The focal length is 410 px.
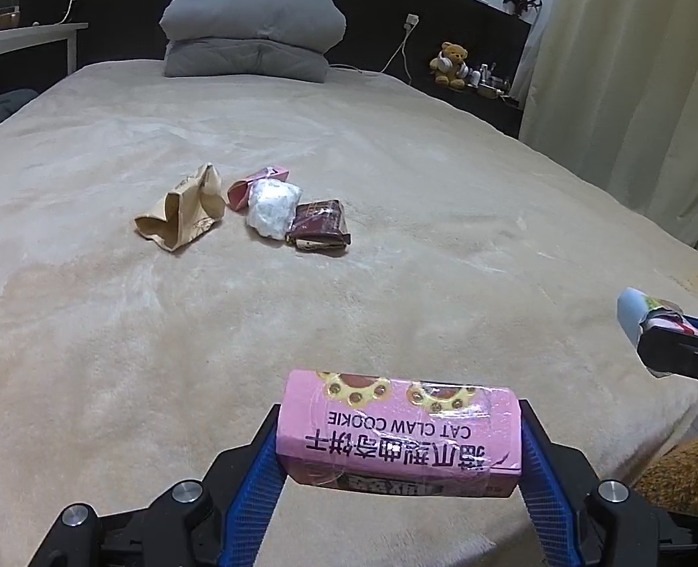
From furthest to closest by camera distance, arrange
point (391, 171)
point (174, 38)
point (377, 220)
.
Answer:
1. point (174, 38)
2. point (391, 171)
3. point (377, 220)

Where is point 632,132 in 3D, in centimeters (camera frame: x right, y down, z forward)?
(117.4, -67.4, 136.7)

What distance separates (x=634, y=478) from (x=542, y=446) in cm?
37.6

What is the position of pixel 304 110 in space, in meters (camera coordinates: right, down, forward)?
(-0.107, -0.383, 0.862)

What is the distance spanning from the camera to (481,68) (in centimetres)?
204.7

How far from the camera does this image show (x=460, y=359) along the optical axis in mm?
292

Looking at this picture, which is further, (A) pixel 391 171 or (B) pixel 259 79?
(B) pixel 259 79

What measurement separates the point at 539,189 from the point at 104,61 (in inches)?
69.11

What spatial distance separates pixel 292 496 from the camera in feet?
0.649

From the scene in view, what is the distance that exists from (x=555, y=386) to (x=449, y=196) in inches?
13.24

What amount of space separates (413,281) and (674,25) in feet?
5.790

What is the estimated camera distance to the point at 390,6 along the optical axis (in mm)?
1739

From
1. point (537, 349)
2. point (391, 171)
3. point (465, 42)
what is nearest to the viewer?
point (537, 349)

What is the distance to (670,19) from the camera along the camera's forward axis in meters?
1.045

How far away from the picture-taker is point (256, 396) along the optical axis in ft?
0.766

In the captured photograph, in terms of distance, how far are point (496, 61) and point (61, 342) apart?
8.288 ft

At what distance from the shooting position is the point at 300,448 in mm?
98

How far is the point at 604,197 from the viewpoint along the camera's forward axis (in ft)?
2.616

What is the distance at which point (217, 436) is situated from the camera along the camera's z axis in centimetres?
20.9

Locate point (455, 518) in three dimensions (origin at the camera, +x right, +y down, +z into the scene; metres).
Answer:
(0.059, 0.137, 0.207)

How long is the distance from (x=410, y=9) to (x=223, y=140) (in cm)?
174.4

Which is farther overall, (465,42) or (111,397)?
(465,42)

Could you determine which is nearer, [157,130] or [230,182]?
[230,182]
